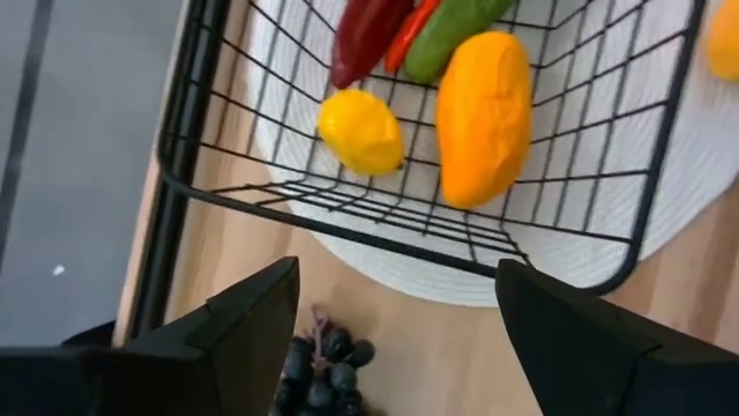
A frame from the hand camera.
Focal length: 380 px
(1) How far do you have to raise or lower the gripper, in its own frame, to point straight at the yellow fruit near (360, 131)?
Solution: It's 2.0 centimetres up in the gripper's frame.
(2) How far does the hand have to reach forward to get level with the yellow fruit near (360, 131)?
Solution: About 15.6 centimetres along the axis.
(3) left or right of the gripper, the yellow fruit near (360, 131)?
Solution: Left, as far as I can tell.
